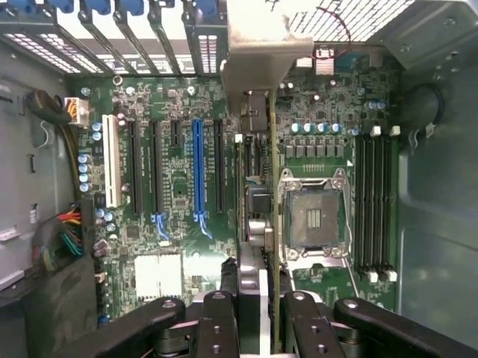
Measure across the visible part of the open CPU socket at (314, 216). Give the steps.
Physical span: about 8.8 cm
Edges: (313, 177), (316, 264)
Span in pixels = sqrt((316 - 313)^2 + (264 - 177)^2) = 87 px
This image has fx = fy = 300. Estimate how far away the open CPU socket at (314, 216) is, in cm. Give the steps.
Depth = focal length * physical span / span in pixels = 300 * 8.8 / 87 = 30.3 cm
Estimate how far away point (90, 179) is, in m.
0.282
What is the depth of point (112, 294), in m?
0.293
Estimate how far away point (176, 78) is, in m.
0.284
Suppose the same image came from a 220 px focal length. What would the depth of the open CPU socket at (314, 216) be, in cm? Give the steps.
Depth = focal length * physical span / span in pixels = 220 * 8.8 / 87 = 22.3 cm
